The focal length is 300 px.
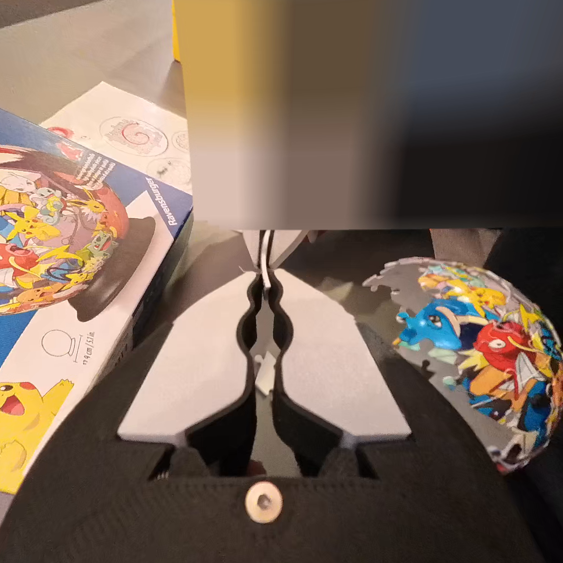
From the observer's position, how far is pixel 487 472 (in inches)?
2.24

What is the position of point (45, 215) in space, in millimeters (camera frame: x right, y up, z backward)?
(-135, 37, -164)

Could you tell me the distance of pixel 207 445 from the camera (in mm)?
64

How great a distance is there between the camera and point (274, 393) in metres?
0.08

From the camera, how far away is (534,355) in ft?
0.43

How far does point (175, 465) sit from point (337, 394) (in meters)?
0.04

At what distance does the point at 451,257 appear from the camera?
47.0cm

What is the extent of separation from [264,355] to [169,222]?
0.383 ft

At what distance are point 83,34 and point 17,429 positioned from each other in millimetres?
489

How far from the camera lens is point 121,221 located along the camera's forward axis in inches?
7.22

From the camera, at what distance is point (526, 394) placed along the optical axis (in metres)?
0.13

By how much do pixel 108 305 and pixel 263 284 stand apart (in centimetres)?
8.9

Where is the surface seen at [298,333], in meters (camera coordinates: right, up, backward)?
(0.005, -0.016, -0.089)

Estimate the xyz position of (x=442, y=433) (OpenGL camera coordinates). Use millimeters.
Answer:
(34, -33, -63)

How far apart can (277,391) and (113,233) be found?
15.5 cm

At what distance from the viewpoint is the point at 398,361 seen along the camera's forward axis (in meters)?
0.08

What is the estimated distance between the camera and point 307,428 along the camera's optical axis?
66 mm

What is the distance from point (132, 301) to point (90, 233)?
0.05 meters
